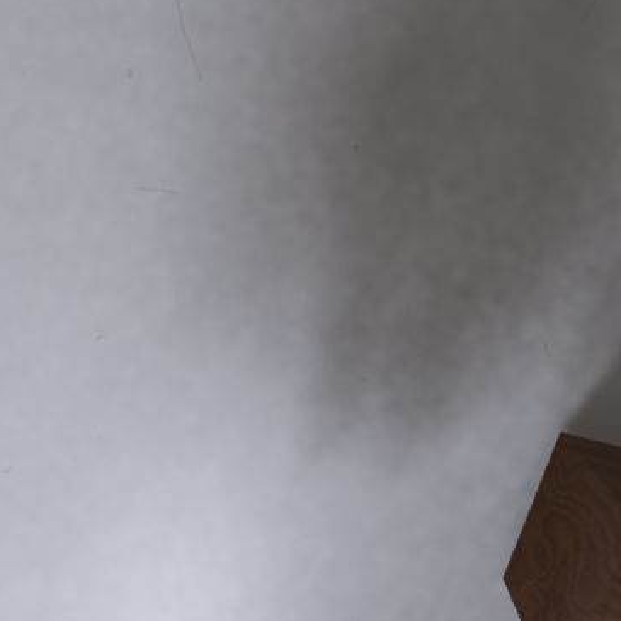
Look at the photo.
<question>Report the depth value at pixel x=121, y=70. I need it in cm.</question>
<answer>Approx. 15.6 centimeters.</answer>
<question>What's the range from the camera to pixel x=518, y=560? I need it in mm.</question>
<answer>Approx. 175 millimeters.</answer>
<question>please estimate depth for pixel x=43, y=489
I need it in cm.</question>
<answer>Approx. 17.9 centimeters.</answer>
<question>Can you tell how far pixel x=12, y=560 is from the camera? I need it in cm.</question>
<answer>Approx. 18.5 centimeters.</answer>
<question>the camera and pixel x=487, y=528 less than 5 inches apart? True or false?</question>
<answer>False.</answer>
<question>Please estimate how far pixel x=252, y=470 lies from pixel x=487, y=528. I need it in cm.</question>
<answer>Approx. 6.4 centimeters.</answer>
